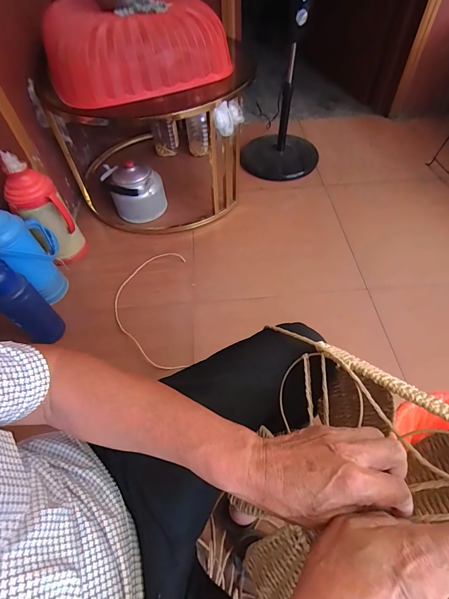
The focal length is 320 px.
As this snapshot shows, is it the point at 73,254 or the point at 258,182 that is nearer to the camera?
the point at 73,254

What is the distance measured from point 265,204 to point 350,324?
2.067 ft

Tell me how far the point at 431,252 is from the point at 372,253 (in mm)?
201

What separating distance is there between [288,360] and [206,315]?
59.9 centimetres

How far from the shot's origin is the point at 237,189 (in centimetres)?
133.6

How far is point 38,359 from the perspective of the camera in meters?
0.311

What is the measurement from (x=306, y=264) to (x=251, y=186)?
1.502ft

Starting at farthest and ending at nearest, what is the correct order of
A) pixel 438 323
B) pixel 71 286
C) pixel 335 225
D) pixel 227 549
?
1. pixel 335 225
2. pixel 71 286
3. pixel 438 323
4. pixel 227 549

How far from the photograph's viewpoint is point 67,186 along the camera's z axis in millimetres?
1223

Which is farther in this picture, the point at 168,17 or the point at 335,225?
the point at 335,225

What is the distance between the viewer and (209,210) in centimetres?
134.4

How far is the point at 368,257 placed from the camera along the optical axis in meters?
1.148

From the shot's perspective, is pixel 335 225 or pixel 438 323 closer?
pixel 438 323

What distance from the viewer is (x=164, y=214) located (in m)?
1.290

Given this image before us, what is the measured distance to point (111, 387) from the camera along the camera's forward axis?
12.61 inches

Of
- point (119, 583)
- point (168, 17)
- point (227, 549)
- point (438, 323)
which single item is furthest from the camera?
point (438, 323)

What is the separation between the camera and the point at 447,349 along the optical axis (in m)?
0.951

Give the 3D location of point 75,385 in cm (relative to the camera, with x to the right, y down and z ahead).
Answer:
(-14.9, 8.7, 31.7)

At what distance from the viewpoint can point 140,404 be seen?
1.048 feet

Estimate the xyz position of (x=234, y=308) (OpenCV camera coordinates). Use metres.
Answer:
(0.033, 0.030, 1.027)

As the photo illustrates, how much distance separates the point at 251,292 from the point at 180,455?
0.800m

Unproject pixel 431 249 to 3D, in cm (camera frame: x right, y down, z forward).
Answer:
(75.1, -18.0, 114.6)

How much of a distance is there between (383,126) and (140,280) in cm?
149.3
